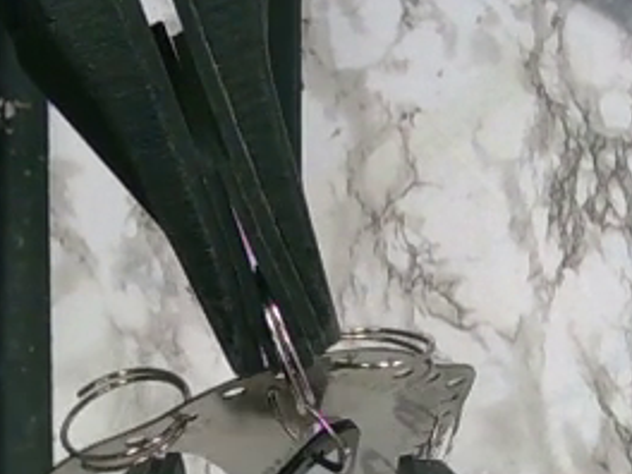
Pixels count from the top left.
Q1. Between the keys at (226, 432) and the surface at (508, 132), what's the distance (centimeters)? Roughly is fine. Digits only.
A1. 47

Q2. What's the range from the camera to the surface at (300, 185) (centimeters)? Roughly is fine. Digits only.
A2. 13

Q3. depth from camera for the surface at (56, 221)
I need it in centimeters. Roughly is fine. Digits only.
A3. 52

